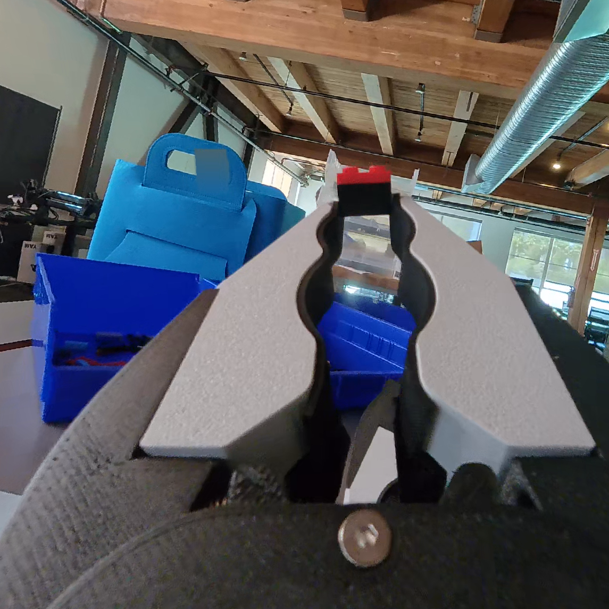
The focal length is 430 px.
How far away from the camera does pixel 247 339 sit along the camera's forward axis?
8.6 cm

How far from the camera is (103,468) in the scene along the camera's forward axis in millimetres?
70

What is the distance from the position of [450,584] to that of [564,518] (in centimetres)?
1.9

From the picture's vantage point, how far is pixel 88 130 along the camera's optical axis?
5080mm

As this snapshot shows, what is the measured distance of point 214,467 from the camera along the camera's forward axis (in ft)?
0.225

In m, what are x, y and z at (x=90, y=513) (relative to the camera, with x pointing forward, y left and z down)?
(0.065, 0.027, 0.026)

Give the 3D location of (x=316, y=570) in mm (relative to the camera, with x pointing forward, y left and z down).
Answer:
(52, -2, 29)

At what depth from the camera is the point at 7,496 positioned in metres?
0.312

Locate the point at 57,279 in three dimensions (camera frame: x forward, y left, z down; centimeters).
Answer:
(61.9, 31.8, -4.3)

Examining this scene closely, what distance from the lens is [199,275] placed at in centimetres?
71.1

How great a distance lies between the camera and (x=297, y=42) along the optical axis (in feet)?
12.644

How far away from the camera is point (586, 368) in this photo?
7.1 centimetres

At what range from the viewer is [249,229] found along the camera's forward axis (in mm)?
737
